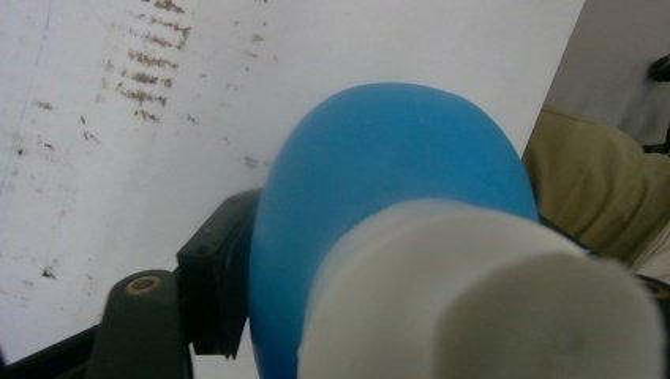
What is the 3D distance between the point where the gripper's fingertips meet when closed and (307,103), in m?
0.118

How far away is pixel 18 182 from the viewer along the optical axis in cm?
20.6

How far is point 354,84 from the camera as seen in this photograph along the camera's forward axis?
21.2 cm

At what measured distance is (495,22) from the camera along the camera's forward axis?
214 mm

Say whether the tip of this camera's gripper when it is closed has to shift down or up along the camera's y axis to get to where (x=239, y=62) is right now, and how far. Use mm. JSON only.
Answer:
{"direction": "up", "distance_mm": 84}

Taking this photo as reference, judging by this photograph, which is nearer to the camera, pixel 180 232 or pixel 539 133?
pixel 180 232

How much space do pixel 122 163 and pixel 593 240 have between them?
1.400 ft

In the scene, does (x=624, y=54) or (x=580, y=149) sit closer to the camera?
(x=580, y=149)

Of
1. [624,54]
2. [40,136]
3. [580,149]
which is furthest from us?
[624,54]

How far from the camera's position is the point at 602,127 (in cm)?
36.2

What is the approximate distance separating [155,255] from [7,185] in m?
0.096

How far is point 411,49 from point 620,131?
11.94 inches

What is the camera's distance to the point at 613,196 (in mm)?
342

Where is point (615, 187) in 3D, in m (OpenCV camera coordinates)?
(0.281, -0.003, 0.342)

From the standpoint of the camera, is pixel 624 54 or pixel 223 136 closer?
pixel 223 136

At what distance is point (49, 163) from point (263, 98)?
13.5 centimetres

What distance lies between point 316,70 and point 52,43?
15.5cm

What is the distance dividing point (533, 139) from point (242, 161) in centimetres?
29.4

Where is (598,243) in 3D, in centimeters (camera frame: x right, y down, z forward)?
(27.0, 5.6, 35.0)

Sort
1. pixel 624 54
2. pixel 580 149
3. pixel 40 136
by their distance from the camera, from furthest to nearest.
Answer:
1. pixel 624 54
2. pixel 580 149
3. pixel 40 136

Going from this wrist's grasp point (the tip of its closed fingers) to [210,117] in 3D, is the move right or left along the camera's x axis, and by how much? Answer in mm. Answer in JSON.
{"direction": "left", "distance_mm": 85}

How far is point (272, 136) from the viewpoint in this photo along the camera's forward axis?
0.694 feet

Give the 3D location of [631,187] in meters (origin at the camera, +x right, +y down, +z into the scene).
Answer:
(0.296, -0.003, 0.341)

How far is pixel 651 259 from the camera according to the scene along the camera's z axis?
1.049ft

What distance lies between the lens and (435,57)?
0.213 meters

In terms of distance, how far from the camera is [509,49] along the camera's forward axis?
21.6 cm

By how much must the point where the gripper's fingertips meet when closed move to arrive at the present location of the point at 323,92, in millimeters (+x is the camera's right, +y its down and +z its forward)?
(-17, -67, 98)
